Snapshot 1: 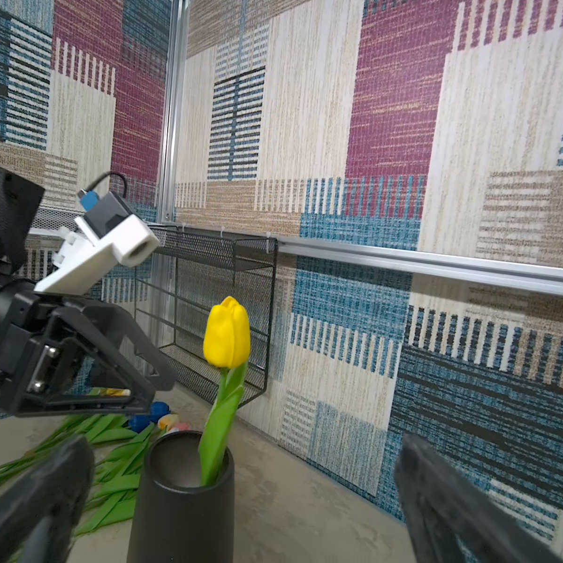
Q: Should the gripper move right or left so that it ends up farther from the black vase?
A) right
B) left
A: A
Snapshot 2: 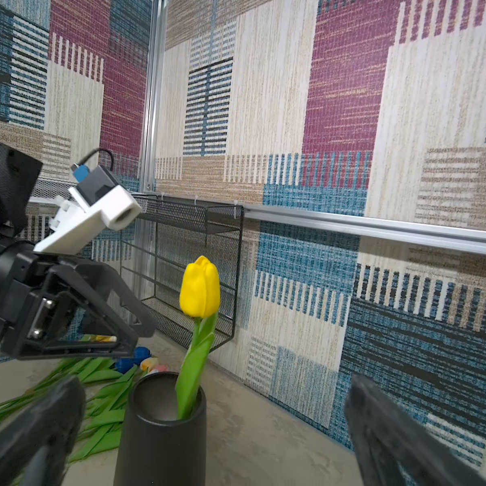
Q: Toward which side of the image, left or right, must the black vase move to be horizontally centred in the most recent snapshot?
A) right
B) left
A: A
